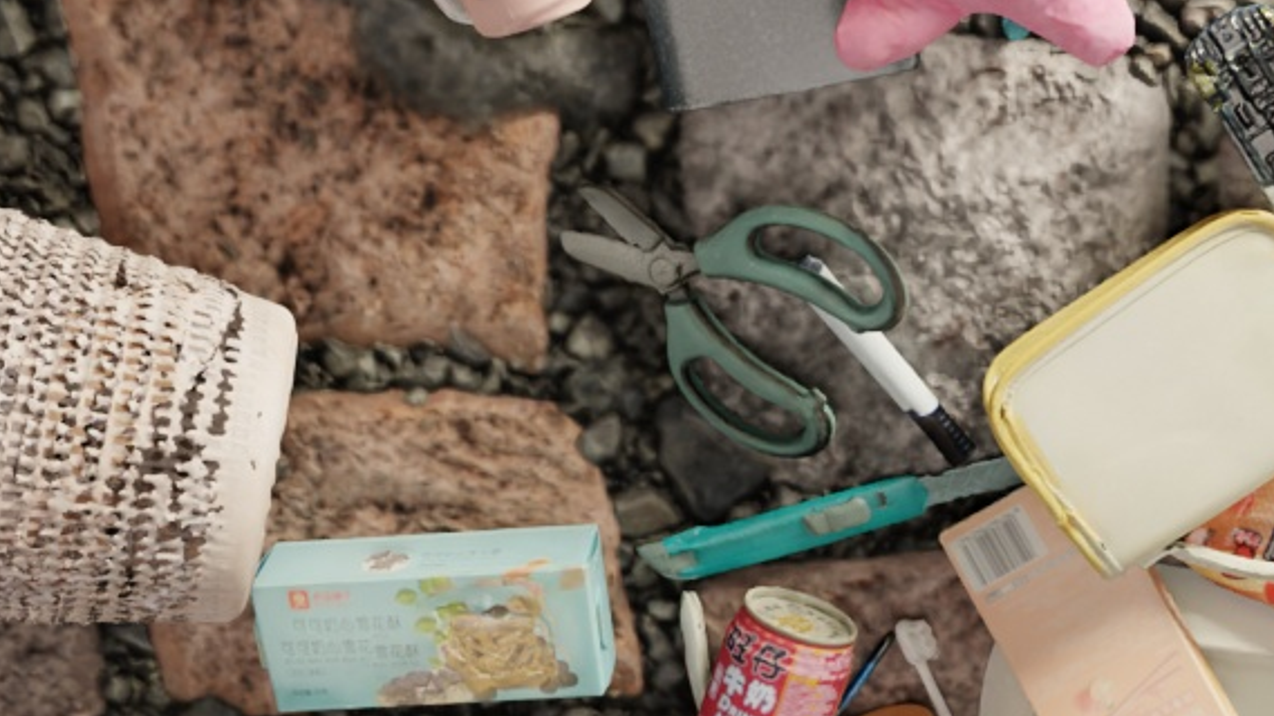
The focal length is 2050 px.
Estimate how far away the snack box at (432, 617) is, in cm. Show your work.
Opposite edges: (254, 630), (608, 607)
Physical size: about 17.9 cm
Size in the image = sqrt((608 - 254)^2 + (630 - 607)^2) = 355 px
Depth = focal length * physical size / size in the image = 2050 * 17.9 / 355 = 103.4 cm
